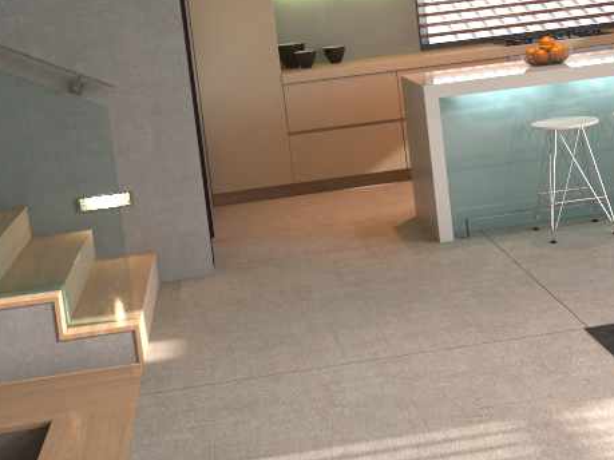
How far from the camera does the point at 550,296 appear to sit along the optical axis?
17.9ft

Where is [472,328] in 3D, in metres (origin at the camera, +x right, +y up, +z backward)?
(0.71, -0.42, -5.14)

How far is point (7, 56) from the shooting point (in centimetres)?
633

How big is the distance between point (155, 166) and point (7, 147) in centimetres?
147

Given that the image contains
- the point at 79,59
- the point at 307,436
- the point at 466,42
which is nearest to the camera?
the point at 307,436

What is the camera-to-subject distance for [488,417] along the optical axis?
4.15 meters

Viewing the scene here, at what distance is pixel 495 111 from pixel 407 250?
0.96m

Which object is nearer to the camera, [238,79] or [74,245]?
[74,245]

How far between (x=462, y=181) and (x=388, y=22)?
2635 millimetres

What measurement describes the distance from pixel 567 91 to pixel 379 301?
6.38ft

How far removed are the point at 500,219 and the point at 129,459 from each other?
3.31 m

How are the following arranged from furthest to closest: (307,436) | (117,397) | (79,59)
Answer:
1. (79,59)
2. (117,397)
3. (307,436)

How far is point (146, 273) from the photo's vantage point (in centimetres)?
613

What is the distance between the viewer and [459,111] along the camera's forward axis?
6753 mm

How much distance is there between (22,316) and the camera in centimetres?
518

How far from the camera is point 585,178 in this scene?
21.0 ft

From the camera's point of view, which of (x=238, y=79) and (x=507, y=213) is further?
(x=238, y=79)

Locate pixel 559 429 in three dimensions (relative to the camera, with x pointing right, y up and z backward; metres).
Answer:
(0.83, -0.65, -3.97)

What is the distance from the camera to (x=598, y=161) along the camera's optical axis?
688 centimetres

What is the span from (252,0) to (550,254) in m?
3.27

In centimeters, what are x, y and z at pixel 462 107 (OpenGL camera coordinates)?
(89, 70, -675)

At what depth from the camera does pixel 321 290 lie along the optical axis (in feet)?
19.8

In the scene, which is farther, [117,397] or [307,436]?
[117,397]
